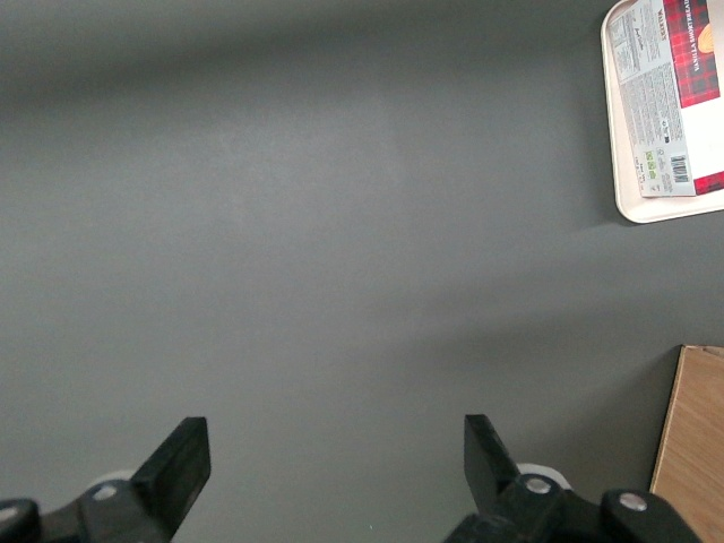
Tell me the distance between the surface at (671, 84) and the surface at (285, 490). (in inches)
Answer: 26.3 in
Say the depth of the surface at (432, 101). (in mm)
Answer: 524 mm
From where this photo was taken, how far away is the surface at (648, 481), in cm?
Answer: 59.8 cm
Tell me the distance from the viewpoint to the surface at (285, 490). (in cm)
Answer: 61.6 cm
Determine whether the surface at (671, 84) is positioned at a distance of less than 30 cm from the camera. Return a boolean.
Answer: False
